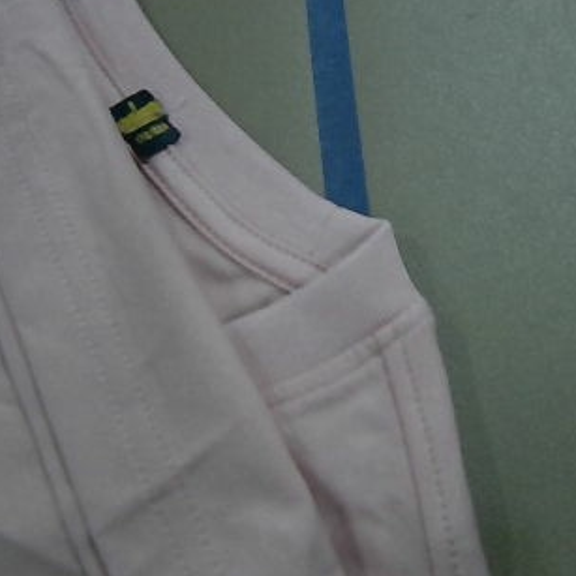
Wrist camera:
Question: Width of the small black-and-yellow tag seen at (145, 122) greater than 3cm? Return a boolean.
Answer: False

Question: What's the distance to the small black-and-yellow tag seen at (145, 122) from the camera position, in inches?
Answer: Approximately 8.4in.

